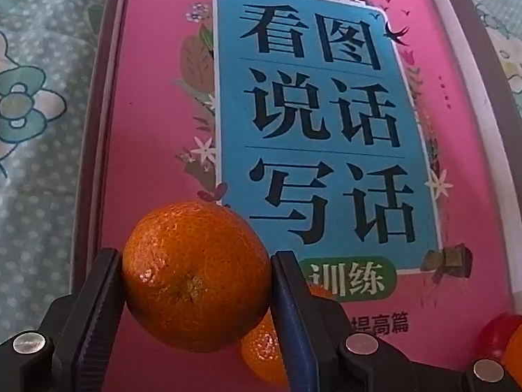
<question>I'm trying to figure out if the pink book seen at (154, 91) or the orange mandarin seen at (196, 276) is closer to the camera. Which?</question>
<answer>orange mandarin</answer>
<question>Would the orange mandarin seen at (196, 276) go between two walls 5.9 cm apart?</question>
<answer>Yes.</answer>
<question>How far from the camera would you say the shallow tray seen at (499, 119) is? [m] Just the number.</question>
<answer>0.211</answer>
